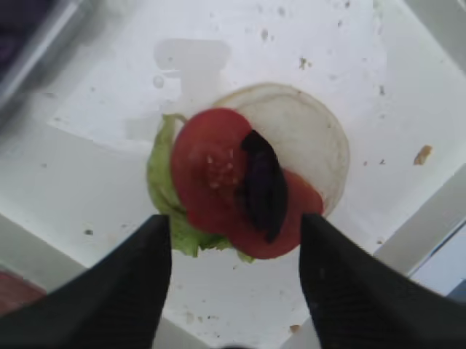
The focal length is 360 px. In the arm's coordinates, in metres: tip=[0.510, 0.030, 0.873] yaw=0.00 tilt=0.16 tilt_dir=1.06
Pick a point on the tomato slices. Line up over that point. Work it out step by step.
Tomato slices: pixel (207, 171)
Where the gripper would land: (225, 186)
Gap right in the image ~ -0.008 m
Gap up in the image ~ 0.008 m
Image right, in the arm's axes = (cos(yaw), sin(yaw)) = (cos(0.00), sin(0.00)) = (1.000, 0.000)
Image up, in the arm's axes = (-sin(yaw), cos(yaw)) = (0.000, 1.000)
Move = gap right * image right + gap up * image up = -0.008 * (1.000, 0.000) + 0.008 * (0.000, 1.000) = (-0.008, 0.008) m
Goal = tip + move = (0.510, 0.030) + (-0.008, 0.008) = (0.502, 0.038) m
Length of the move = sqrt((-0.008)**2 + 0.008**2) = 0.011 m
Lined up to begin with (within 0.02 m)? 0.011 < 0.02, so yes
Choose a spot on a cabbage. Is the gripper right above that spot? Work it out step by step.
Cabbage: pixel (262, 185)
Where the gripper would land: (225, 186)
Gap right in the image ~ 0.018 m
Gap up in the image ~ 0.002 m
Image right, in the arm's axes = (cos(yaw), sin(yaw)) = (cos(0.00), sin(0.00)) = (1.000, 0.000)
Image up, in the arm's axes = (-sin(yaw), cos(yaw)) = (0.000, 1.000)
Move = gap right * image right + gap up * image up = 0.018 * (1.000, 0.000) + 0.002 * (0.000, 1.000) = (0.018, 0.002) m
Goal = tip + move = (0.510, 0.030) + (0.018, 0.002) = (0.528, 0.032) m
Length of the move = sqrt(0.018**2 + 0.002**2) = 0.018 m
Lined up (within 0.02 m)? 0.018 < 0.02, so yes
